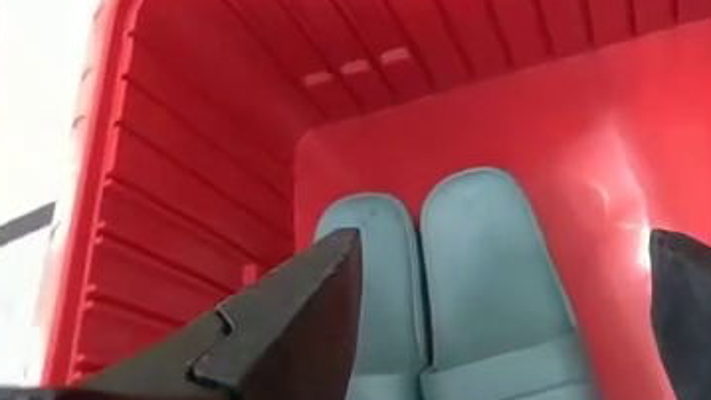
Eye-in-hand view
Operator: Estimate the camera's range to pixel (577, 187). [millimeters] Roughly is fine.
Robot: 437 millimetres
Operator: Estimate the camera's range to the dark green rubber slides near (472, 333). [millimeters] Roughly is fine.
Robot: 388 millimetres
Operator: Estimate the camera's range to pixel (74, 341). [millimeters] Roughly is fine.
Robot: 313 millimetres
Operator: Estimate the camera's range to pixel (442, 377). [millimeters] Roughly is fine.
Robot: 371 millimetres
